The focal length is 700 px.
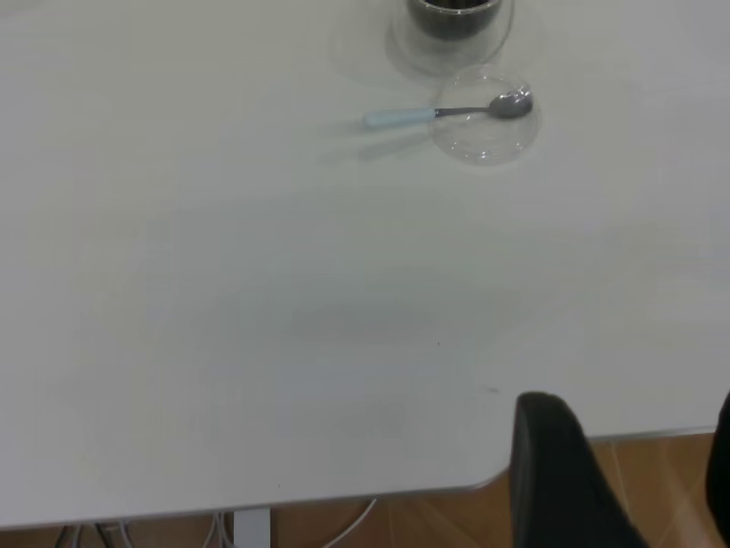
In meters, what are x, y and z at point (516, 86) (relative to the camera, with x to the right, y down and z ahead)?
(0.119, -0.164, 0.585)

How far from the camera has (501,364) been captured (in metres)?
0.486

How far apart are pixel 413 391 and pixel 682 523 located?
3.360ft

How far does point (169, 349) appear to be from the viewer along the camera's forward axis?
49.2 cm

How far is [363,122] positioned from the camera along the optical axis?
574 millimetres

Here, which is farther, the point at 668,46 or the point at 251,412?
the point at 668,46

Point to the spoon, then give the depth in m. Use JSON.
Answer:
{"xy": [439, 112], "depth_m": 0.573}

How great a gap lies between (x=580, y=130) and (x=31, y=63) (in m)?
0.464

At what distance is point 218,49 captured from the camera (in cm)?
60.7

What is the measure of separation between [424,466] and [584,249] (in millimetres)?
201

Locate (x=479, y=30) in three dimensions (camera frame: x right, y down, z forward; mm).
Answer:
(85, -201, 561)

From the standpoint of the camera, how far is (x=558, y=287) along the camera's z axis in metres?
0.510

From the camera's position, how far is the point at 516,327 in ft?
1.631

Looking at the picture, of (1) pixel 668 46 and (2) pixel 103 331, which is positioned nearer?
(2) pixel 103 331

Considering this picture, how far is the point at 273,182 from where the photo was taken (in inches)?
21.66

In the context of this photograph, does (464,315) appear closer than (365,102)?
Yes

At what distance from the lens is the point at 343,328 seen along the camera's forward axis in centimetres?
49.8

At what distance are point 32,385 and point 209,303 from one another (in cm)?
12.9
